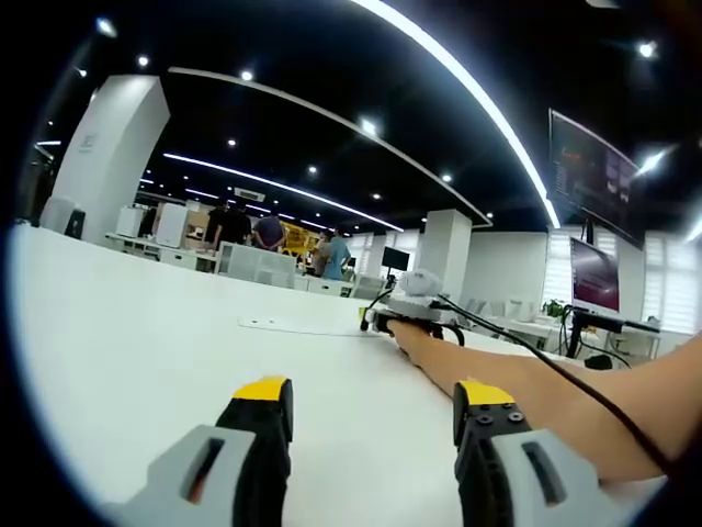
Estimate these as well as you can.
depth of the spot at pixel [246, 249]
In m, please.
1.30 m
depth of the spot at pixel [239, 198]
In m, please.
5.46 m
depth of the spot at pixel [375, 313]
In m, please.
0.42 m
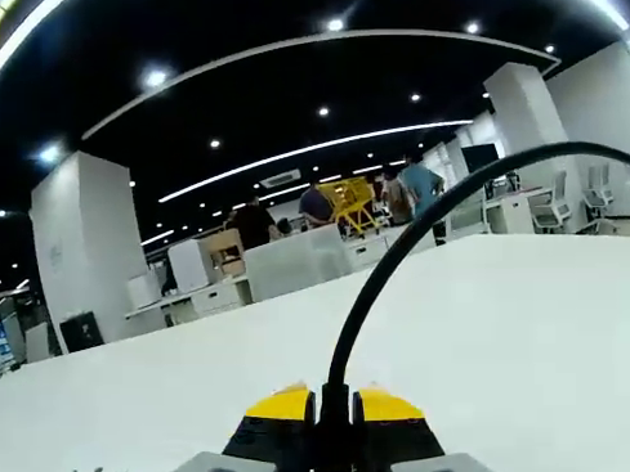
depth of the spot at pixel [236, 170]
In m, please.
4.74 m
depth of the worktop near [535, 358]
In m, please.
0.13 m
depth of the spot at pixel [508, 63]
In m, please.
2.44 m
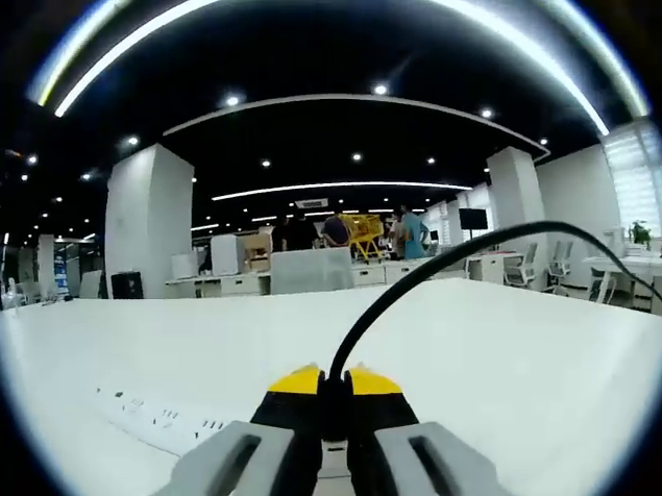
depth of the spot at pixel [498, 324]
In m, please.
0.25 m
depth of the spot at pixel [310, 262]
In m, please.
1.22 m
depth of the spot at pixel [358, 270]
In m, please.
2.09 m
